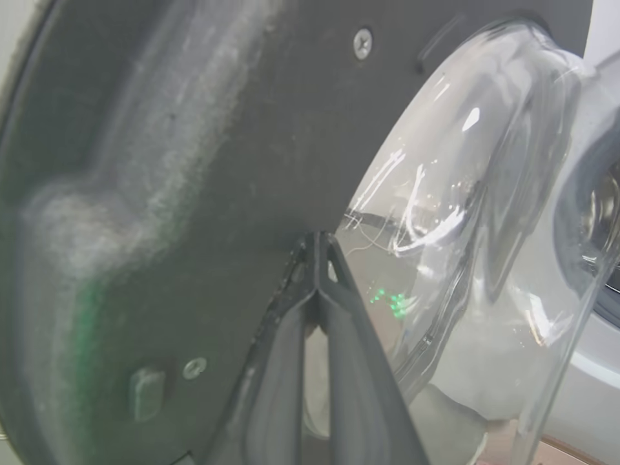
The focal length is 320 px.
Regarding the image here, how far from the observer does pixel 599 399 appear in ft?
1.470

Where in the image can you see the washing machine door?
(168, 193)

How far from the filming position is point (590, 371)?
1.454 feet

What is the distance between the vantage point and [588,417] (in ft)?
1.541

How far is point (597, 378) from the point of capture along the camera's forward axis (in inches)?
17.25

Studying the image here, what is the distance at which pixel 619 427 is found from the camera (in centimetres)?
44.7
